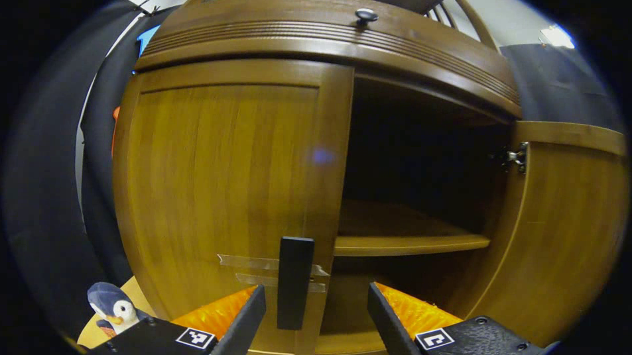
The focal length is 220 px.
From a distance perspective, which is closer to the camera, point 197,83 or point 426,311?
point 426,311

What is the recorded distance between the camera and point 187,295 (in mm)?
209

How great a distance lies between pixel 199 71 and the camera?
15.8cm

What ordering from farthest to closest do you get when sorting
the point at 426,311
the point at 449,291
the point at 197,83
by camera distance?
the point at 449,291, the point at 197,83, the point at 426,311

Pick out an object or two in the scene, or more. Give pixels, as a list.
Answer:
- toy penguin (112, 307)
- dark vertical handle (295, 282)

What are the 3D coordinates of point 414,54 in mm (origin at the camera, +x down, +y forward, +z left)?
(-155, 175, -104)

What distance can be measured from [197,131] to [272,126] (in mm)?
72

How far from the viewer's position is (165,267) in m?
0.196

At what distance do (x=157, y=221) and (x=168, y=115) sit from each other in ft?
0.422

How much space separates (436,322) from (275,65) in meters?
0.240

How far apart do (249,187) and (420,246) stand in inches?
7.89

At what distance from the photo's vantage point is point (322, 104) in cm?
18.1

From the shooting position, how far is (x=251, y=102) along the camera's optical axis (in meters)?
0.173

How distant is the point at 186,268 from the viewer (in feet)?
0.656

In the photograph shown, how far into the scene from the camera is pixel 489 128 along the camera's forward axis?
24.3 centimetres

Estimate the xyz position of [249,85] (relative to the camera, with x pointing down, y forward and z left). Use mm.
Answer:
(-95, 169, 60)

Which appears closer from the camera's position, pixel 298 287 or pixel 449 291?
pixel 298 287

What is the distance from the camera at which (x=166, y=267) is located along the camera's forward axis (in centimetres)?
19.6
